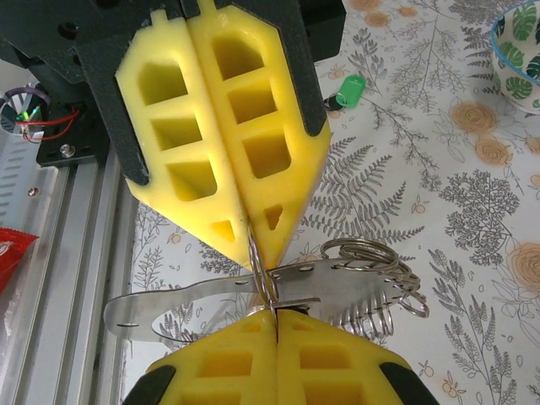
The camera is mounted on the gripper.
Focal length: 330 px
Operator: The distance from the gripper fingertips to the leaf-patterned bowl at pixel (516, 29) is what? [m] No need to be exact.
Robot: 0.37
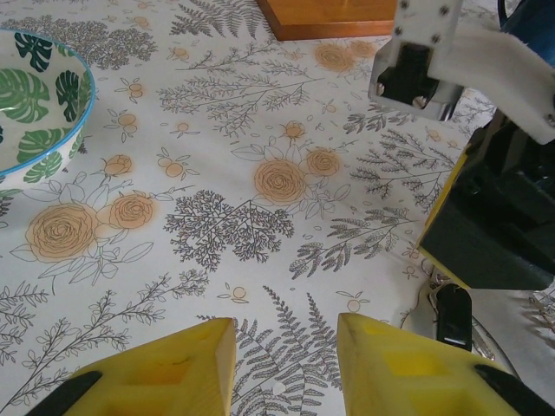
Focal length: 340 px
Operator: The distance from the gripper fingertips to the green-white bowl at pixel (47, 82) is what? [m] No need to be exact.
Robot: 0.24
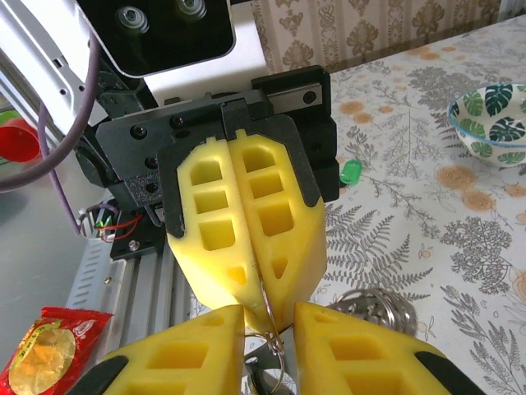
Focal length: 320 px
Operator: The distance from the gripper fingertips to the leaf-patterned bowl at pixel (488, 115) is what? [m] No need to be exact.
Robot: 0.42
